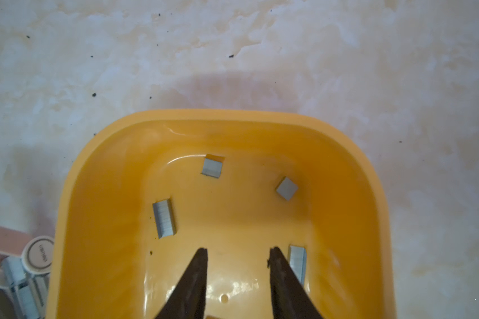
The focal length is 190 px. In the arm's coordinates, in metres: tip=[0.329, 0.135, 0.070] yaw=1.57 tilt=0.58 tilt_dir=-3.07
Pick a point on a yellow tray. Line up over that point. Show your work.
Yellow tray: pixel (117, 271)
Where the gripper would land: (238, 225)
Error right in the picture ~ -0.083 m
Error up in the picture ~ -0.023 m
Picture right, in the arm's axes = (cos(yaw), sin(yaw)) = (cos(1.57), sin(1.57)) = (0.001, 1.000)
Picture up, in the arm's axes = (-sin(yaw), cos(yaw)) = (-1.000, 0.001)
Move = error right * picture right + error up * picture up = -0.083 * (0.001, 1.000) + (-0.023) * (-1.000, 0.001) = (0.023, -0.083) m
Target = tip + move = (0.329, 0.135) + (0.023, -0.083) = (0.352, 0.052) m
Distance to move = sqrt(0.023**2 + (-0.083)**2) = 0.086 m
Lined up before moving (within 0.02 m)? 0.086 >= 0.02, so no
